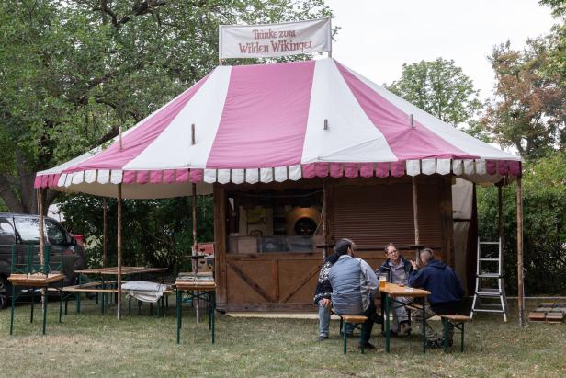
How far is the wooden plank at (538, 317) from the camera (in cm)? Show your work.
Opposite edges: (528, 316), (545, 316)
Real size ≈ 25.0 cm
Apparent size = 545 − 528 = 17 px
Focal length ≈ 680 px
Depth = focal length × real size ÷ apparent size = 680 × 25.0 ÷ 17 = 1000.0 cm
